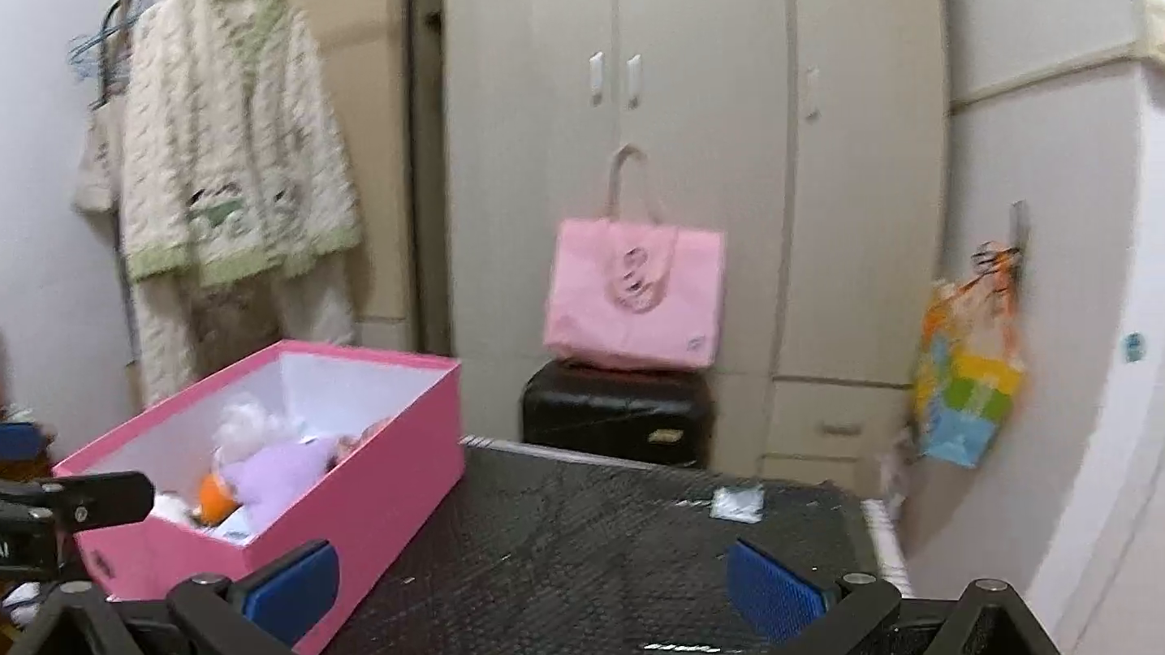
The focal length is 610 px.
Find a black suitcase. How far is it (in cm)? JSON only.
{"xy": [654, 417], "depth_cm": 104.6}
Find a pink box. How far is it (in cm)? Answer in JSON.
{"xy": [370, 505], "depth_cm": 38.6}
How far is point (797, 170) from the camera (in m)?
1.03
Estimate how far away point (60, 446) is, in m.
1.27
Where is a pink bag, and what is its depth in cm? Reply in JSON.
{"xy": [632, 292], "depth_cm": 107.8}
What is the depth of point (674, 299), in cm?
105.8
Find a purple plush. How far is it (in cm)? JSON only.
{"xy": [276, 476], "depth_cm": 42.2}
